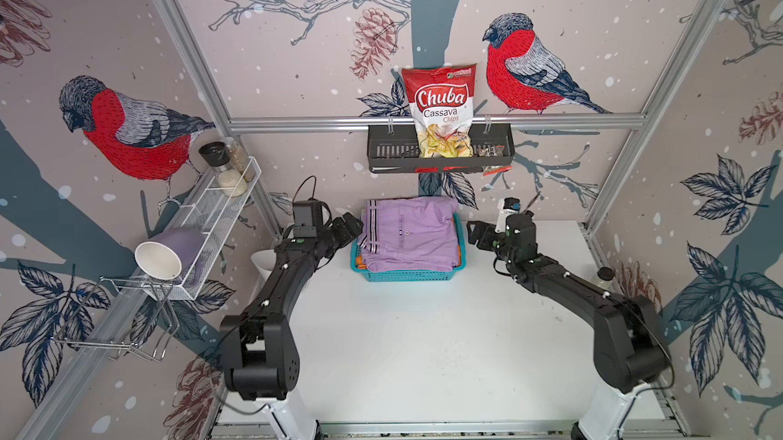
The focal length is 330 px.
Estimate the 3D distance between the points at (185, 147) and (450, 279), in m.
0.81
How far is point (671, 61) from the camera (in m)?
0.83
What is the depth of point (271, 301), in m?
0.53
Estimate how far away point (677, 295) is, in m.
0.86
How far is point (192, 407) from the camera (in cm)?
82.2
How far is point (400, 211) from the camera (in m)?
1.07
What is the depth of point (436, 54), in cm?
85.3
